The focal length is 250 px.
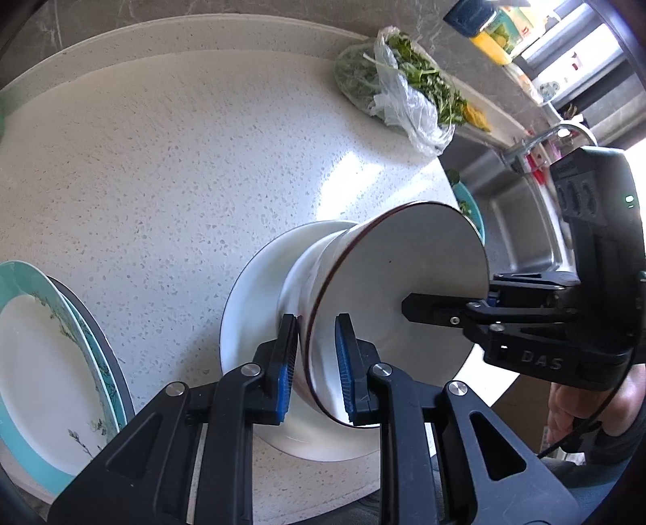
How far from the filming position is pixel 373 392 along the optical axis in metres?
0.074

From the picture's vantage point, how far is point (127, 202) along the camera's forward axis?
0.604ft

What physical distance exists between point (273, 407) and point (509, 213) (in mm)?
1120

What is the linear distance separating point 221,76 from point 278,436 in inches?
15.79

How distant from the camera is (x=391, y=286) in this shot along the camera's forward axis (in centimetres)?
14.8

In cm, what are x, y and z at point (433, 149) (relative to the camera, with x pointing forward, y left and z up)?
(32.7, -18.0, 17.2)

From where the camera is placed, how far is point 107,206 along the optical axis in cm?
17.4

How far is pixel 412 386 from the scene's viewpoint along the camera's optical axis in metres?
0.068

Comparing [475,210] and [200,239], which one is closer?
[200,239]

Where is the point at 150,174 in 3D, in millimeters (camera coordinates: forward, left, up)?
(198, 166, 86)

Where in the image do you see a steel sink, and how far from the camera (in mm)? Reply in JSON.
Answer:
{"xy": [520, 225], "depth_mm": 761}

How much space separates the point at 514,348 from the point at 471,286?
5.5 cm

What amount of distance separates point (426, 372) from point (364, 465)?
153 mm

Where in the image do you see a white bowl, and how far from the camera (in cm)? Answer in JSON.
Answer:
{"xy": [403, 262], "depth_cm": 14.0}

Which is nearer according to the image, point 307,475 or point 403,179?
point 307,475

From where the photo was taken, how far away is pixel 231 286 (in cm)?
20.4

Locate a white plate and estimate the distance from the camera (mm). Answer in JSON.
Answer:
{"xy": [250, 290], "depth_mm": 141}

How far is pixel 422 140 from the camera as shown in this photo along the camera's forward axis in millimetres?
307

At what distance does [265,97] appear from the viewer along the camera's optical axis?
27.0 centimetres

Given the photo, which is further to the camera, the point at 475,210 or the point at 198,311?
the point at 475,210
